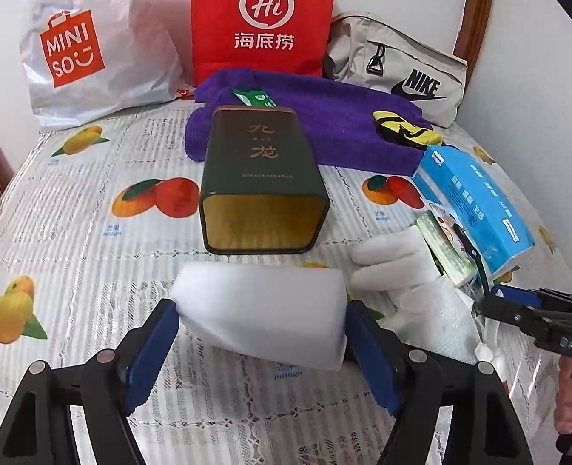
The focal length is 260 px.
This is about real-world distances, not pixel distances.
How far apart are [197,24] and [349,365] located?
1.487ft

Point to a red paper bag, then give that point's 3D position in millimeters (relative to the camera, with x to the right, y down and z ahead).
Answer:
(262, 12), at (-25, -336, 292)

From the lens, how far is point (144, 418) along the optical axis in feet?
0.346

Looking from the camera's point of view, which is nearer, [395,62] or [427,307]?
[427,307]

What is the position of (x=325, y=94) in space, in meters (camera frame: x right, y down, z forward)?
(0.071, -0.235, 0.400)

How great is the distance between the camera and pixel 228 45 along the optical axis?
1.074 feet

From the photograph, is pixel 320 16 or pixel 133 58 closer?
pixel 133 58

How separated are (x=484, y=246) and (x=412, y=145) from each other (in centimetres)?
16.7

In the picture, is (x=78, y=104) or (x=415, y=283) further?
(x=78, y=104)

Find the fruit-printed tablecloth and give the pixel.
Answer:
(96, 262)

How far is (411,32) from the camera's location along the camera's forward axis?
36.1 cm

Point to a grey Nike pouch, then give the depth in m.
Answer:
(397, 66), 0.379 m

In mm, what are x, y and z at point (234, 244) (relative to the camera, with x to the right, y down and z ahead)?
(-36, 8, 183)

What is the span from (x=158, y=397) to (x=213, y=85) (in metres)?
0.353

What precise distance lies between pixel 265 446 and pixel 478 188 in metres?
0.288

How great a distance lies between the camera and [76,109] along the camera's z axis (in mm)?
250

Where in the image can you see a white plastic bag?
(82, 41)

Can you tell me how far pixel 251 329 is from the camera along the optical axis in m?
0.105

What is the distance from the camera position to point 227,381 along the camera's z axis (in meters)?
0.132

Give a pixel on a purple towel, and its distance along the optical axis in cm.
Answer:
(332, 126), 34.2 cm

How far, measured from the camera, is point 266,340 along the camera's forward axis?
107 millimetres

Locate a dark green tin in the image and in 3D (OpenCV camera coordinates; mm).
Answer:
(262, 176), at (-14, -34, 156)

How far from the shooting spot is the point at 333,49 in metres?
0.394
